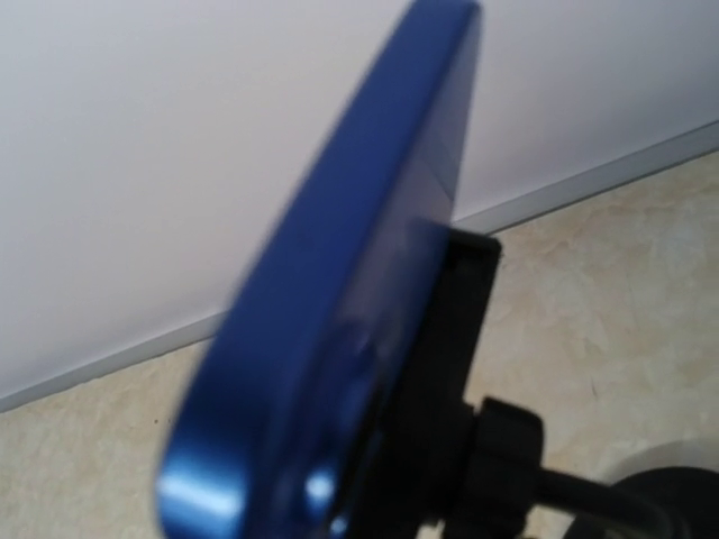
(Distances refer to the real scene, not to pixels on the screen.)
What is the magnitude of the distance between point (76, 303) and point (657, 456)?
0.460 metres

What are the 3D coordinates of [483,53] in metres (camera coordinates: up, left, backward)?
(0.119, -0.071, -0.299)

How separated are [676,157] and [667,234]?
64 mm

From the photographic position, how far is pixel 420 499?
0.254ft

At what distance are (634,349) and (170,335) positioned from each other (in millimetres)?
387

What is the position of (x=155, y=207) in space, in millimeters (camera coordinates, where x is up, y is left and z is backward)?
(44, 139, -389)

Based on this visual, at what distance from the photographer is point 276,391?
43mm

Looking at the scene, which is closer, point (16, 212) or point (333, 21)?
point (333, 21)

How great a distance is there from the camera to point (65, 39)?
0.280 metres

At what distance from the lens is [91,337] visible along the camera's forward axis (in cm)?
52.9

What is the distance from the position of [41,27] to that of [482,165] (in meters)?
0.277

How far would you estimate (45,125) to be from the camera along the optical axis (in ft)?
1.067

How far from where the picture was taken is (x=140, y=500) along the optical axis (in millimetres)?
410

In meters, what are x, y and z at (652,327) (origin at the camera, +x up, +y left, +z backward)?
(-0.031, -0.160, -0.286)

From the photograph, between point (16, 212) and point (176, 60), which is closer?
point (176, 60)

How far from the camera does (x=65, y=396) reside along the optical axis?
1.752 ft

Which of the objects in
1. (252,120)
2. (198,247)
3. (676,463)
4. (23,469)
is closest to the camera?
(676,463)

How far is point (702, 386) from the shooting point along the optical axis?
0.257 meters

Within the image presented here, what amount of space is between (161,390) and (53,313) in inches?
5.31

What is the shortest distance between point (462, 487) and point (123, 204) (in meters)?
0.361

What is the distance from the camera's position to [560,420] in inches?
11.32

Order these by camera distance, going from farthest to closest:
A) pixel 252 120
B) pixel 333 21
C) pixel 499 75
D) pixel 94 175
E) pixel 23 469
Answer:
1. pixel 23 469
2. pixel 94 175
3. pixel 252 120
4. pixel 499 75
5. pixel 333 21

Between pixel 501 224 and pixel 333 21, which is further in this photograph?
pixel 501 224
